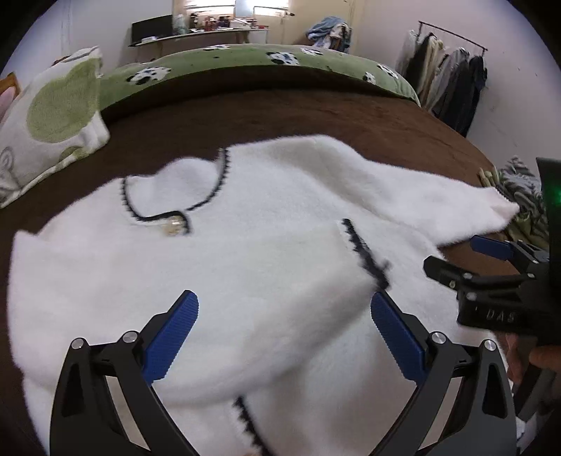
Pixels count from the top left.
How much distance separates the camera from the point at column 351, row 262? (Unit: centimetres) Round it. Just the number. Answer: 19
Quick one: depth of the point at column 357, row 267? (Unit: centimetres) Round it. Just the number. Answer: 18
In terms of distance from the camera, does the point at column 205, row 132 exceed the point at column 290, row 234? Answer: yep
Please tell me the depth of the point at column 183, row 82 as seen from the camera. (Unit: centimetres) Round it. Just the number. Answer: 42
